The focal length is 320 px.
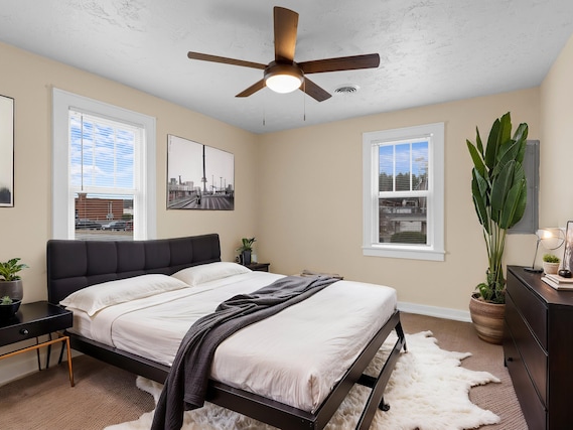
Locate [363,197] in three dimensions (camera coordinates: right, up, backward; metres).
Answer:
(1.11, 0.25, -4.62)

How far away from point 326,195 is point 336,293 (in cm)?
228

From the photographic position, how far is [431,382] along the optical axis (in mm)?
2519

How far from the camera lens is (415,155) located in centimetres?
437

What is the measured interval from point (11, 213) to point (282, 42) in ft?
8.51

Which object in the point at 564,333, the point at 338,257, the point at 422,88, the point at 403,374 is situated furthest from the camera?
the point at 338,257

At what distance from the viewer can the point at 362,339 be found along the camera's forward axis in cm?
206

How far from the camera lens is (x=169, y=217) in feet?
13.1

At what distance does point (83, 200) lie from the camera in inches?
125

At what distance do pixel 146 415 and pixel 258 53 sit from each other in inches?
115

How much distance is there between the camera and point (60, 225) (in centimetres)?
295

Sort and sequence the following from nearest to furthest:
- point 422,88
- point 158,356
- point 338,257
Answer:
point 158,356
point 422,88
point 338,257

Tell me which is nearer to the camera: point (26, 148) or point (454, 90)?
point (26, 148)

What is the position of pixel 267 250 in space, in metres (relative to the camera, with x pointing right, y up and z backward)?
(-0.33, -0.61, -5.50)

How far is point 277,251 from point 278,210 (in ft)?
2.25

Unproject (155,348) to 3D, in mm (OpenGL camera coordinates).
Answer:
(-868, -887, -2098)

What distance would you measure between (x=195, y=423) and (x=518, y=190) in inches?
133

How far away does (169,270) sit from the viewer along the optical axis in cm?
373

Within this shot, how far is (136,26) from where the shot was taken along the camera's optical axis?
2.39 meters

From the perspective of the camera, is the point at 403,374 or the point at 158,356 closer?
the point at 158,356

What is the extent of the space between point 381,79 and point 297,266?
3055 millimetres

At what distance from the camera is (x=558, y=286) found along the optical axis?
6.53ft

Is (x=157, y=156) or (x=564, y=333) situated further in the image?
(x=157, y=156)
